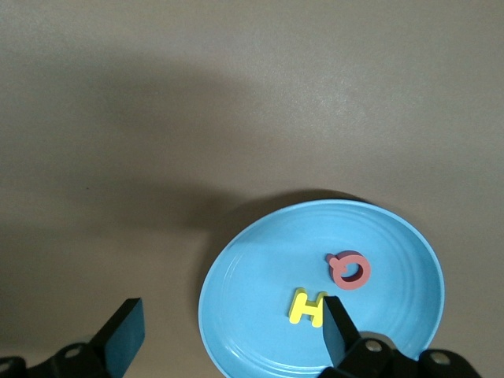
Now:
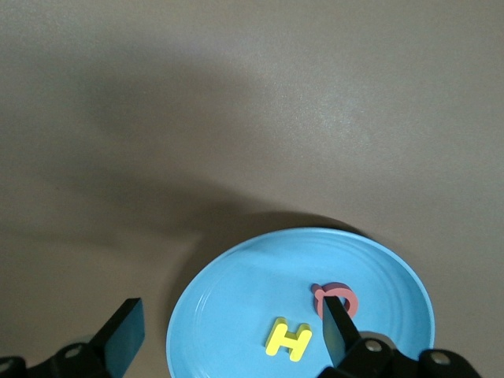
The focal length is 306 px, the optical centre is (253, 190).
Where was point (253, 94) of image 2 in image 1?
[254, 83]
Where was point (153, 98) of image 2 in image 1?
[164, 97]
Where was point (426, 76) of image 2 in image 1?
[413, 49]
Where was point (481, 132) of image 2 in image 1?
[471, 96]
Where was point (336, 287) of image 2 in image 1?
[349, 254]
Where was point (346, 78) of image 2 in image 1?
[339, 59]
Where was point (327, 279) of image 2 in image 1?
[340, 247]
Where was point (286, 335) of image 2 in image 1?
[306, 304]
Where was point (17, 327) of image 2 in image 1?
[65, 317]
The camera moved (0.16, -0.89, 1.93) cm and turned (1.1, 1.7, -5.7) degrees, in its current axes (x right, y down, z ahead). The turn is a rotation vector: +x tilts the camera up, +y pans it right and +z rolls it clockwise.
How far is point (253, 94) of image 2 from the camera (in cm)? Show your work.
Match in image 1: (254, 83)
Lens distortion: small
Corrected for the turn = (254, 83) rotated by (-1.1, -1.7, 5.7) degrees = (255, 90)
Parallax in y = 90 - 94 = -4 px, too small to triangulate
Estimated depth ≈ 19.4 cm
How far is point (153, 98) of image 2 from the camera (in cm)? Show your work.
Match in image 1: (164, 97)
Lens distortion: small
Corrected for the turn = (164, 97) rotated by (-1.1, -1.7, 5.7) degrees = (164, 94)
Parallax in x = 164 - 153 = 11 px
Pixels from centre = 164 - 253 = -89 px
Depth = (focal length × move right - pixels from centre × move ahead) / parallax = (306 × 0.16 - (-89) × 1.93) / 11 = (48.96 - (-171.77)) / 11 = 220.73 / 11 = 20.1 cm
